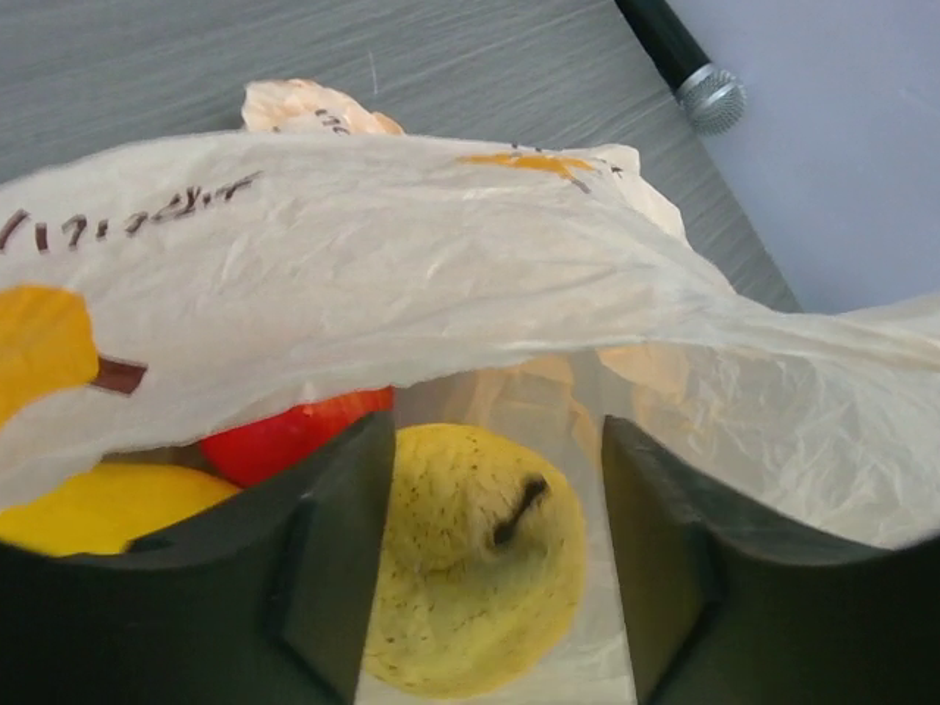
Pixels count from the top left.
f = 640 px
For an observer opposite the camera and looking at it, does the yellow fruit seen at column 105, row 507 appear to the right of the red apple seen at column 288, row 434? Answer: yes
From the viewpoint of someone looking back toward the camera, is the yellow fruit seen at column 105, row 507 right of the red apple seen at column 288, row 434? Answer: yes
